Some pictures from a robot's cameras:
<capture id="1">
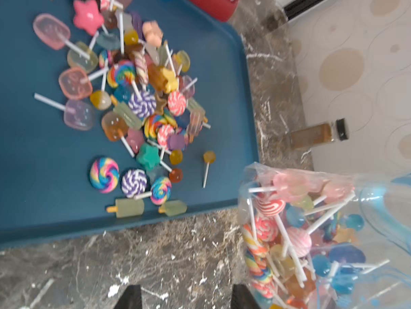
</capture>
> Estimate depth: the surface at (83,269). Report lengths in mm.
It's roughly 161 millimeters from the lens.
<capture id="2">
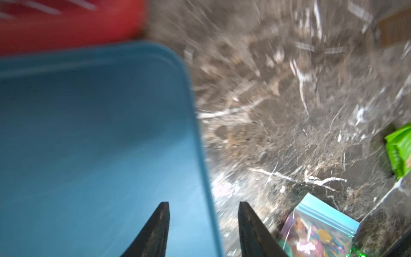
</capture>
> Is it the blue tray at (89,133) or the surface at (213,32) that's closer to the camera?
Pretty sure it's the blue tray at (89,133).
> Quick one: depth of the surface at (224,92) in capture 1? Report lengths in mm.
Estimated at 347 millimeters.
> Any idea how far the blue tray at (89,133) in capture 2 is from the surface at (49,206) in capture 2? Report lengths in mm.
Best guess: 74 millimeters.
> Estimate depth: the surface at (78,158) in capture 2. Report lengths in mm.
138 millimeters, roughly.
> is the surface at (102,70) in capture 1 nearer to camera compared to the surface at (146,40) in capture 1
yes
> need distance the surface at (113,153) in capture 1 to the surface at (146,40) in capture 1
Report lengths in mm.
The distance is about 118 millimeters.
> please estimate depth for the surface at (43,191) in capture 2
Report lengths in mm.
Somewhere near 134 millimeters.
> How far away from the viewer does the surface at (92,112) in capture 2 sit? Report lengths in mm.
I'd say 137 millimeters.
